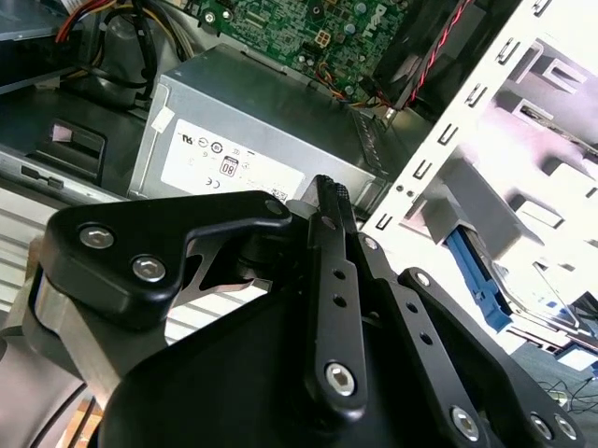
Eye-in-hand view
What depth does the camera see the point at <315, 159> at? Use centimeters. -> Roughly 21.4 cm from the viewpoint.
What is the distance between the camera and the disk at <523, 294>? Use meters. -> 0.307 m.
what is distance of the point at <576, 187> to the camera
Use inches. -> It's roughly 14.6 in from the lens.
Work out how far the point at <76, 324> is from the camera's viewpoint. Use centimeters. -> The depth is 7.1 cm.
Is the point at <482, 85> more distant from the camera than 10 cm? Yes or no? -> yes
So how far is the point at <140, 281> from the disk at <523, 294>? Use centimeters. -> Somewhere around 32.7 cm.
